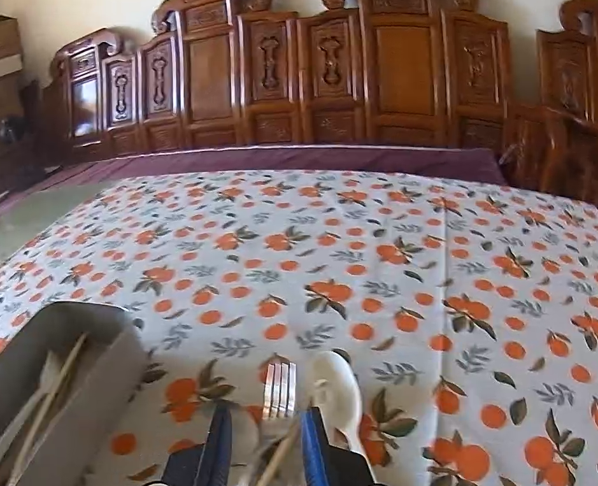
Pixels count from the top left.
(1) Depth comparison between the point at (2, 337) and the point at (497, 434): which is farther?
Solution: Looks like the point at (2, 337).
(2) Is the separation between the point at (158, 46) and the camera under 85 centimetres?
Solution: No
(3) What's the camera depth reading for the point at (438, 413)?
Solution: Approximately 25.0 centimetres.
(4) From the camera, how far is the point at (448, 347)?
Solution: It's 30.7 centimetres away.
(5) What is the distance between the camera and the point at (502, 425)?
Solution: It's roughly 23.3 centimetres from the lens.
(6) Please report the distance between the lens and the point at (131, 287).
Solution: Around 43.2 centimetres.
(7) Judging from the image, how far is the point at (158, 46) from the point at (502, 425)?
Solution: Just about 170.1 centimetres.
